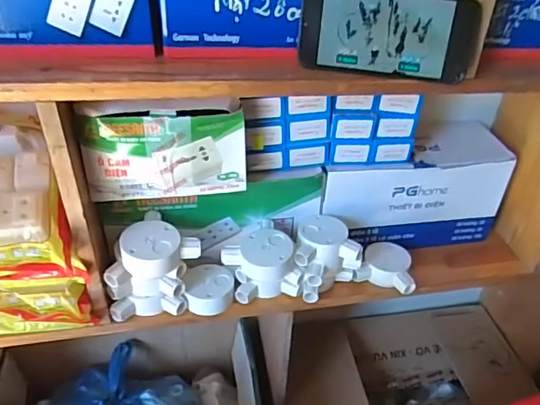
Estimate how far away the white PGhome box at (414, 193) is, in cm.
73.9
